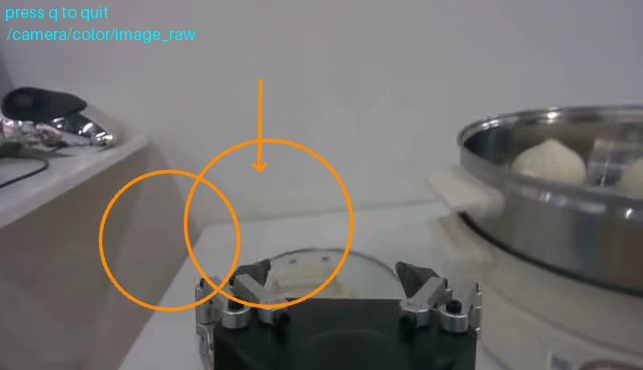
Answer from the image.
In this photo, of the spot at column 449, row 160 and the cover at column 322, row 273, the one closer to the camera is the cover at column 322, row 273.
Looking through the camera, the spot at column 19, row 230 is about 71.8 centimeters away.
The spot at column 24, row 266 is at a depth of 75.5 centimeters.
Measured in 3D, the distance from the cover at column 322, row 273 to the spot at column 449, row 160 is 38.2 centimeters.
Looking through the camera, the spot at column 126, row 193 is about 68.8 centimeters away.
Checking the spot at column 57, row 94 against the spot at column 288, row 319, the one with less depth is the spot at column 288, row 319.
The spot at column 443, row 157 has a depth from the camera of 65.9 centimeters.
